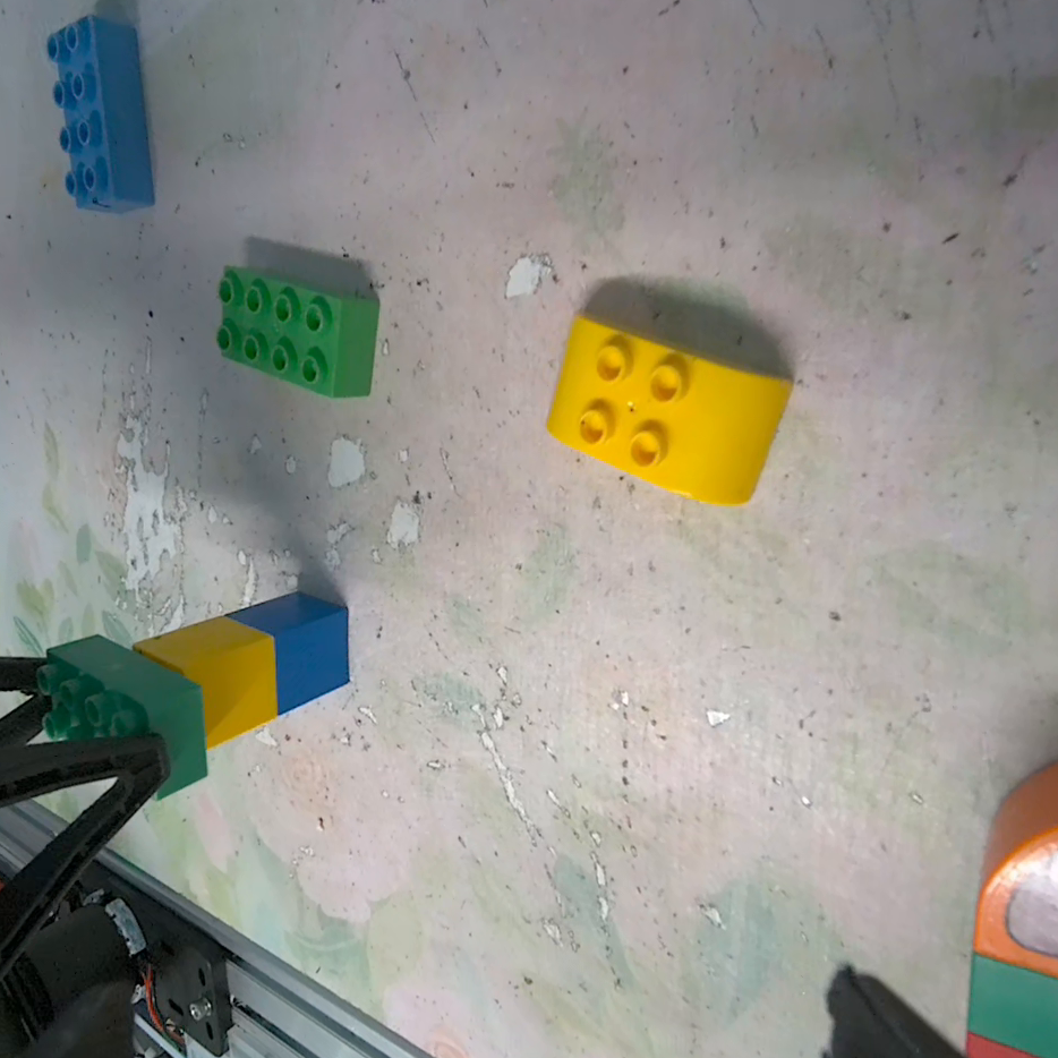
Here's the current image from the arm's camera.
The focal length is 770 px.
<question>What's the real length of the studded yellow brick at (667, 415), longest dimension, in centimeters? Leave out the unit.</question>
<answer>5.7</answer>
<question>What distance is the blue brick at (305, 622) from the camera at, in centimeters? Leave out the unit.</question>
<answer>29.9</answer>
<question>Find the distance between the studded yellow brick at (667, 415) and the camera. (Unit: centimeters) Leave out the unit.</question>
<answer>19.5</answer>
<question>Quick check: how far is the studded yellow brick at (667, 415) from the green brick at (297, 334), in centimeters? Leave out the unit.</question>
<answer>14.1</answer>
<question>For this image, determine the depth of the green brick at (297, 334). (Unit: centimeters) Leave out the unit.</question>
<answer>27.2</answer>
